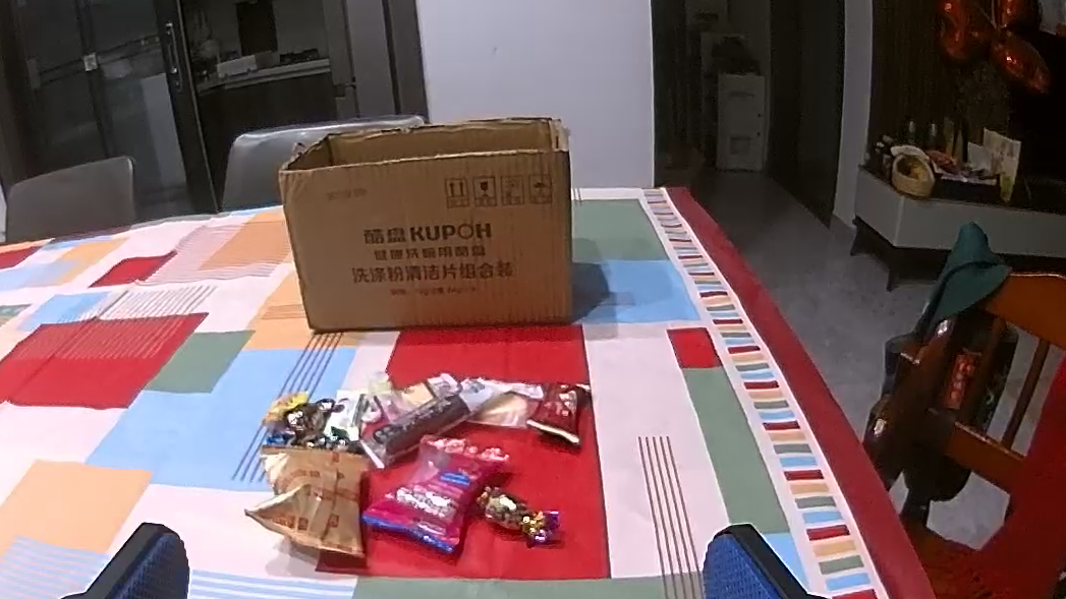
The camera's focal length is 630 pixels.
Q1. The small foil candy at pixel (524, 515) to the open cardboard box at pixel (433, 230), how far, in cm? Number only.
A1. 25.2

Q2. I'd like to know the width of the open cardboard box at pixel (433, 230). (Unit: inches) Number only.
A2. 9.1

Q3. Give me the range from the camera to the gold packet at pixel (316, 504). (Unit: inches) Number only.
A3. 12.8

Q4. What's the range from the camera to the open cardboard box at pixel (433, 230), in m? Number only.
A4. 0.494

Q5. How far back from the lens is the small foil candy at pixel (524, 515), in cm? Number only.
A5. 32.5

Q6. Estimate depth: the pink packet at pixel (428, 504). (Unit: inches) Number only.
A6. 13.2

